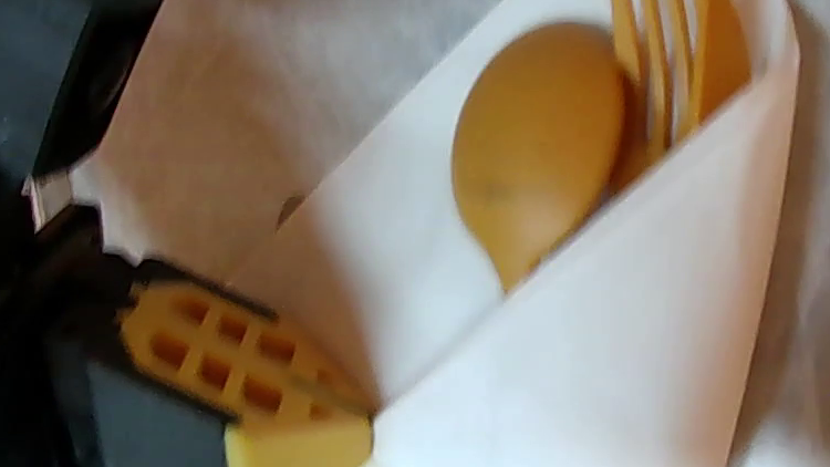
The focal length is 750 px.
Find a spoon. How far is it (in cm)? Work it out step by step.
Pixel: (537, 144)
Edge pixels: (460, 212), (618, 65)
Span in pixels = √((618 - 460)² + (212 - 65)²) = 216 px
Actual span ≈ 3.9 cm
Depth = focal length × actual span / span in pixels = 750 × 3.9 / 216 = 13.5 cm
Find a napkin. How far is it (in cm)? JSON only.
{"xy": [577, 404], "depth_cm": 12.7}
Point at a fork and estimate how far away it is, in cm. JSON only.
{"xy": [680, 89], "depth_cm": 11.8}
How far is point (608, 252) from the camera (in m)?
0.12
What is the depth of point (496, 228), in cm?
13.1
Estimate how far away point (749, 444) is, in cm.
11.6
